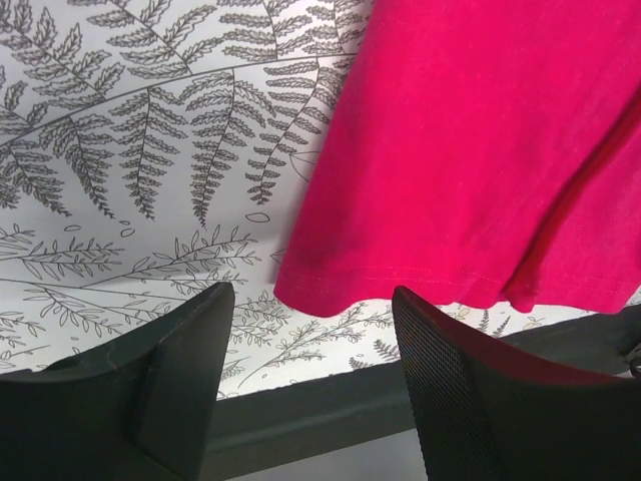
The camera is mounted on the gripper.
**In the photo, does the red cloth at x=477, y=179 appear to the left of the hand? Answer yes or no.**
No.

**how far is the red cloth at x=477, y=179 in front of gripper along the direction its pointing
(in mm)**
41mm.

